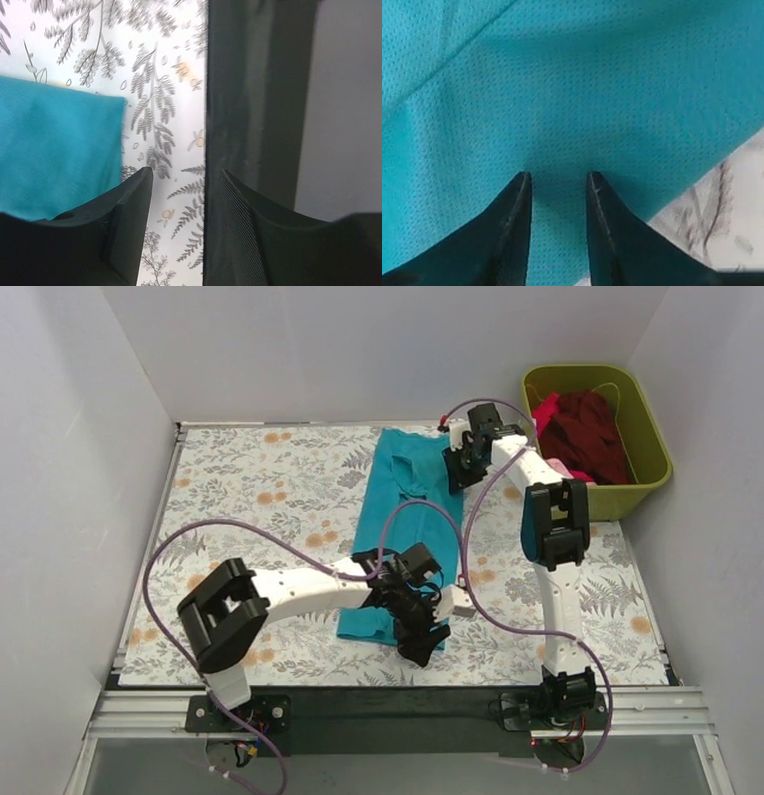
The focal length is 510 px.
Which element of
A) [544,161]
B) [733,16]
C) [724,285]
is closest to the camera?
[724,285]

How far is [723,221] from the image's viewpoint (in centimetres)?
15.3

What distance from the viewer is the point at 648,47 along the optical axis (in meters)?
0.141

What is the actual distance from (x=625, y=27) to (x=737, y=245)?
0.073 meters

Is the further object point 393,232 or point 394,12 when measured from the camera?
point 393,232

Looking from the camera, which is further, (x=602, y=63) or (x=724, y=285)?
(x=602, y=63)

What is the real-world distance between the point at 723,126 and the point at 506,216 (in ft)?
0.222

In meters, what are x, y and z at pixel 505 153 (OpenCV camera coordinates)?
(-0.021, 0.003, 0.157)

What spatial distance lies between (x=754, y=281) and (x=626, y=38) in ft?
0.372

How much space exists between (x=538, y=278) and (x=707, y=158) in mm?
67

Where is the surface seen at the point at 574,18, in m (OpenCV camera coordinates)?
(0.000, -0.034, 0.138)

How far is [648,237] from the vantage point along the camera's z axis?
96 millimetres

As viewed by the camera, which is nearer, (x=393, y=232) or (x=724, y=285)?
(x=724, y=285)

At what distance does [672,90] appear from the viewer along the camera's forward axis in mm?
143

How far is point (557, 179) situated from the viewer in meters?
0.158

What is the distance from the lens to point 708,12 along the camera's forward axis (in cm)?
13.6

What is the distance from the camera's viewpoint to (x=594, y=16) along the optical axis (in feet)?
0.449

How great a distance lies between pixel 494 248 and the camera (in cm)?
9.0

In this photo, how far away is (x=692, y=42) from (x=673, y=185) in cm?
4.1

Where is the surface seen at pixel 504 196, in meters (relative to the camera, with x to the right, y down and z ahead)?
(-0.016, 0.013, 0.123)

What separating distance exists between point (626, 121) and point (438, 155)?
59 mm

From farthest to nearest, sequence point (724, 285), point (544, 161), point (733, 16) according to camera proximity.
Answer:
point (544, 161), point (733, 16), point (724, 285)

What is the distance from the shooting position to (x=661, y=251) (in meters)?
0.089
